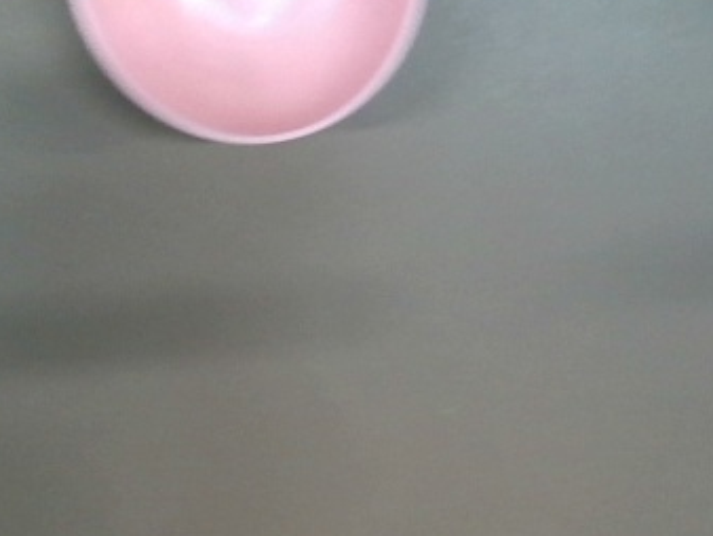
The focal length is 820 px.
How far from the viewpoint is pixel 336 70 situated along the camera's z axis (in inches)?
13.68

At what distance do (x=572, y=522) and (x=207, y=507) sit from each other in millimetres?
202

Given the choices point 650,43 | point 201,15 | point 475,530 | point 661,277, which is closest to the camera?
point 201,15

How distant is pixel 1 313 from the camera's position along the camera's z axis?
39.7 centimetres

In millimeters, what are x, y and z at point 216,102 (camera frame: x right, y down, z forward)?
(-59, -69, 344)

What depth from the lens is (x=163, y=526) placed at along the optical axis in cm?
43.4

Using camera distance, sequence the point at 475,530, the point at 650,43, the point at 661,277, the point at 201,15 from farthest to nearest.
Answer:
the point at 475,530 → the point at 661,277 → the point at 650,43 → the point at 201,15

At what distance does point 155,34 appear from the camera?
337 millimetres

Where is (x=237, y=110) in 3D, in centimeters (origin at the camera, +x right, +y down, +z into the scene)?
(-5.0, -6.5, 34.5)

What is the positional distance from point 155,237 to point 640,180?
9.28 inches

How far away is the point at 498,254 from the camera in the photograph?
0.404 meters

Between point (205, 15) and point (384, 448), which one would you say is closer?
point (205, 15)

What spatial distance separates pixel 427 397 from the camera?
1.387 ft

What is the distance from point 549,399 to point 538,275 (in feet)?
0.226

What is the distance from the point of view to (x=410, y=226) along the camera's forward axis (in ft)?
1.306

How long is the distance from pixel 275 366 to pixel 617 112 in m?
0.206

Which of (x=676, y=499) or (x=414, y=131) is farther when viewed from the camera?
(x=676, y=499)

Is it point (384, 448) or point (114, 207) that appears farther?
point (384, 448)

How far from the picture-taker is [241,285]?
0.401m

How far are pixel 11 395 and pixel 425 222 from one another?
22.6cm

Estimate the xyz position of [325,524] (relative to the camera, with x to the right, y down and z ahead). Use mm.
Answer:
(-17, 140, 440)

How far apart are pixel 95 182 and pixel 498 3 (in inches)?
7.96

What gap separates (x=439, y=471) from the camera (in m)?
0.435
